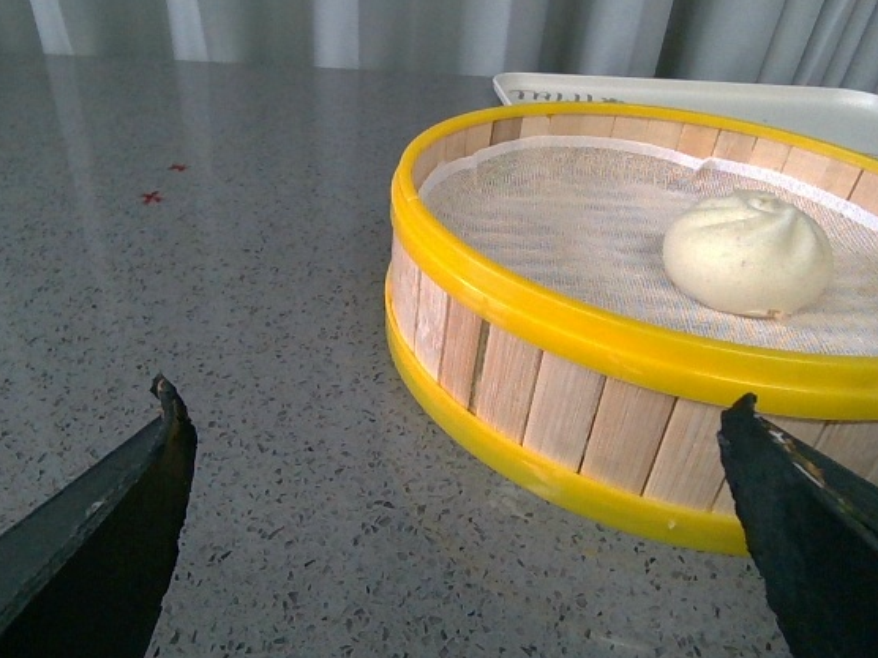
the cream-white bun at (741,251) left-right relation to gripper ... Right.
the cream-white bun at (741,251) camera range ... 9.0 inches.
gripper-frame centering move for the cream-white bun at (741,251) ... 4.6 inches to the right, then 1.2 inches down.
